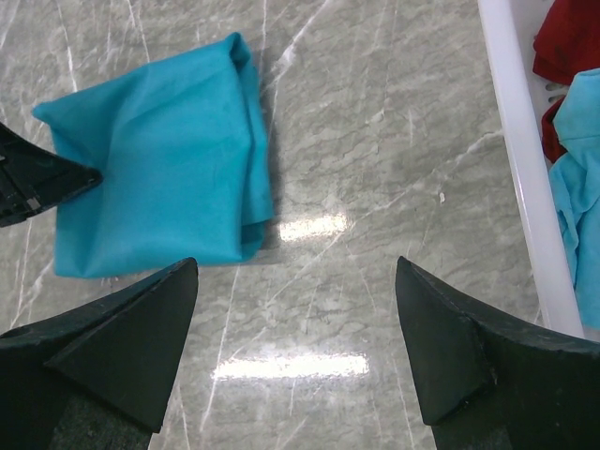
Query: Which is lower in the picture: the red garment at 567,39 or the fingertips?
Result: the fingertips
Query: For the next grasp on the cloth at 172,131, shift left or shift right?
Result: left
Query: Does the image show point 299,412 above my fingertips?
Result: no
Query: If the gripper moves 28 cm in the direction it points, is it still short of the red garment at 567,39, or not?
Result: no
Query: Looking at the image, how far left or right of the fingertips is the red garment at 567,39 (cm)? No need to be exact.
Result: 17 to the right
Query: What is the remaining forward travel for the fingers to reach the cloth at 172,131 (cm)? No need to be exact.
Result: 20
